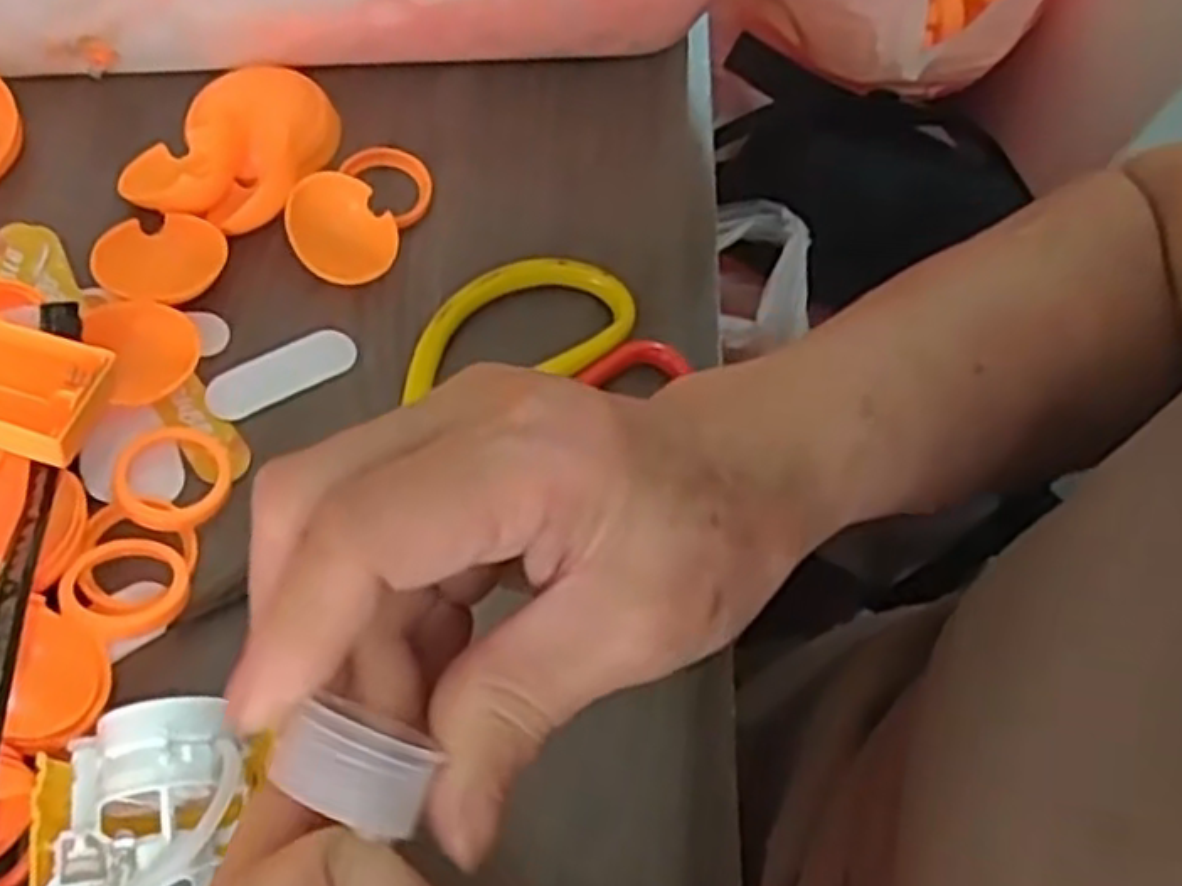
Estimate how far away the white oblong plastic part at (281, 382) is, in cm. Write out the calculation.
Endpoints: (207, 408), (354, 341)
Real size ≈ 5.3 cm
Apparent size = √((354 - 207)² + (408 - 341)²) = 162 px
Focal length ≈ 1060 px
Distance from the camera = focal length × real size / apparent size = 1060 × 5.3 / 162 = 34.7 cm
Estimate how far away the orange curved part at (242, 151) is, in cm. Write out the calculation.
Endpoints: (301, 73), (162, 214)
Real size ≈ 7.1 cm
Apparent size = √((301 - 162)² + (214 - 73)²) = 198 px
Distance from the camera = focal length × real size / apparent size = 1060 × 7.1 / 198 = 38.0 cm
